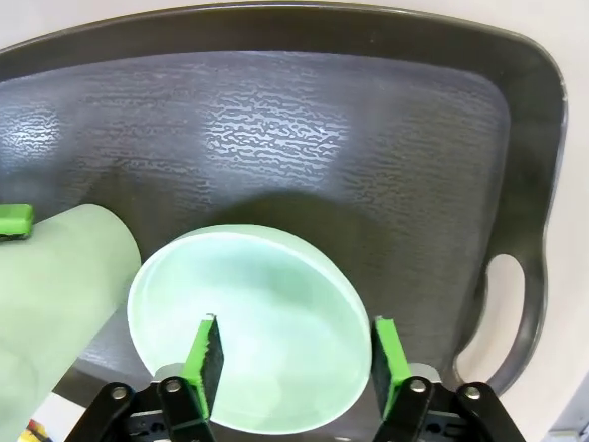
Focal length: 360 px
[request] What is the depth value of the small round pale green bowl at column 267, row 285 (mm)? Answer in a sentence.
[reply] In camera coordinates, the small round pale green bowl at column 267, row 285 has a depth of 163 millimeters.
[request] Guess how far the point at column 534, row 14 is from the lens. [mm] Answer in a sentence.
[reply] The point at column 534, row 14 lies at roughly 130 millimeters from the camera.
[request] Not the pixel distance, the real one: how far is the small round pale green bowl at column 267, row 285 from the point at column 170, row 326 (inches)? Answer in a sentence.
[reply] The segment joining the small round pale green bowl at column 267, row 285 and the point at column 170, row 326 has a length of 2.2 inches.
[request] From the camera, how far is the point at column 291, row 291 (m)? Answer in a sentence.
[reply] The distance from the camera to the point at column 291, row 291 is 0.163 meters.
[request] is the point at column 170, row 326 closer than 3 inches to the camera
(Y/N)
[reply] N
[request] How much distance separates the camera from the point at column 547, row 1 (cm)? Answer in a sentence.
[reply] The point at column 547, row 1 sits 12.5 centimeters from the camera.
